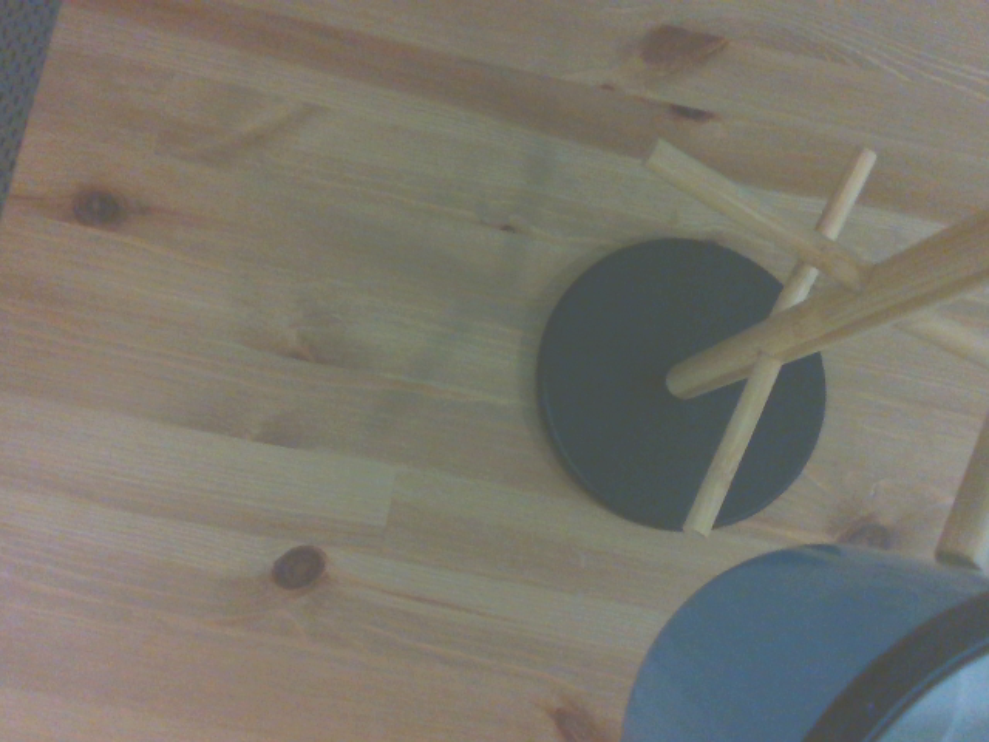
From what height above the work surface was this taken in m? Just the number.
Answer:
0.495
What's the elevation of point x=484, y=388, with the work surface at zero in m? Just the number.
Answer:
0.000
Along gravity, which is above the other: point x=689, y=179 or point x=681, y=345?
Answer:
point x=689, y=179
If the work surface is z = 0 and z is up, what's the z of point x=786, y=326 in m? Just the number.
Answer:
0.162
